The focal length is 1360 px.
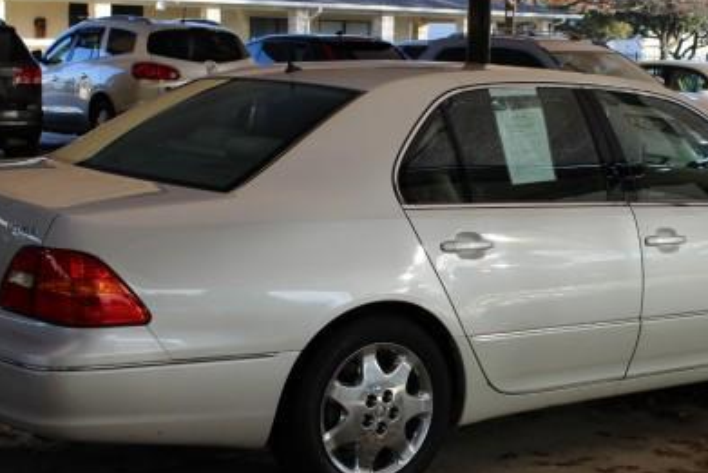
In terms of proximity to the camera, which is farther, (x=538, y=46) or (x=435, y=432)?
(x=538, y=46)

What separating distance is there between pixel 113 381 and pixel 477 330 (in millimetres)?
1417

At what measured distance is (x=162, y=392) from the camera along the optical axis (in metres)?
4.49

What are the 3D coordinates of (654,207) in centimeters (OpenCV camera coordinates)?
(127, -12, 568)

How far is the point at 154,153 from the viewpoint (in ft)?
17.9

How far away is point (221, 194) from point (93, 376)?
2.67 ft

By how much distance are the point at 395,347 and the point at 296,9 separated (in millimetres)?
35331

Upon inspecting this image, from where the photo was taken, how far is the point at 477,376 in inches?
203

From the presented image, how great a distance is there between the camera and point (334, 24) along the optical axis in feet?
139

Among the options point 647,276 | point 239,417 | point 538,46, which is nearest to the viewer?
point 239,417

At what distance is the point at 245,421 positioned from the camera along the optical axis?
4666 mm

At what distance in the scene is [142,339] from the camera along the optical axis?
444 centimetres

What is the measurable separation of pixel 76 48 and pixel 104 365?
15.7 metres

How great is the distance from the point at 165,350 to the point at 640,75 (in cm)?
1169

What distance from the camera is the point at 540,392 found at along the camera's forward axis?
5357 mm

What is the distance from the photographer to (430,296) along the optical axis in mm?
4958

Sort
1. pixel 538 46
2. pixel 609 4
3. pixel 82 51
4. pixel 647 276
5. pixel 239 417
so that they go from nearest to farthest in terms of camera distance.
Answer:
pixel 239 417 → pixel 647 276 → pixel 538 46 → pixel 82 51 → pixel 609 4

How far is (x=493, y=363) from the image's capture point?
5173 millimetres

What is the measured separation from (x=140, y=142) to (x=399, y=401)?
1.58 m

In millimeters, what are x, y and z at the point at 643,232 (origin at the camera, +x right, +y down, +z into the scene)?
(1198, -15, 5568)

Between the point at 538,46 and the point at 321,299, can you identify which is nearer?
the point at 321,299

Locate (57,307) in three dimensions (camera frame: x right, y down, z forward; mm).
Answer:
(-958, 229, 4434)

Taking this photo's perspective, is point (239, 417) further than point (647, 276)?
No
